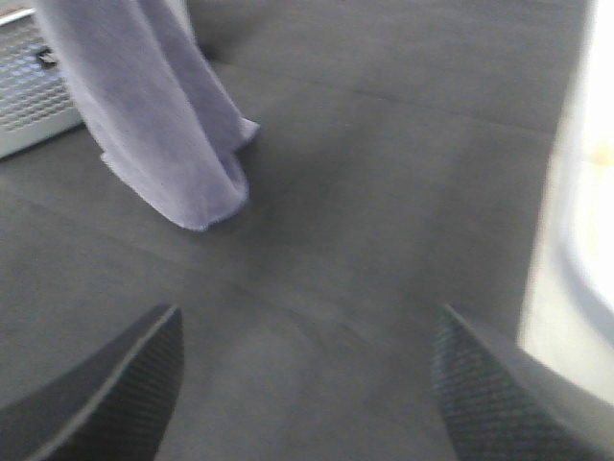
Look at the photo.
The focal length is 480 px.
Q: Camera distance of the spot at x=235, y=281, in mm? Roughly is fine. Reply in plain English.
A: Roughly 410 millimetres from the viewpoint.
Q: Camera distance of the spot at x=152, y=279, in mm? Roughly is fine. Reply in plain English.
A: Roughly 419 millimetres from the viewpoint.
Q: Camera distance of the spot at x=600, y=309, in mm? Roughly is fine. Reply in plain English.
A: Roughly 161 millimetres from the viewpoint.
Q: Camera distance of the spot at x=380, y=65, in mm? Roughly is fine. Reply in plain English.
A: Roughly 591 millimetres from the viewpoint.
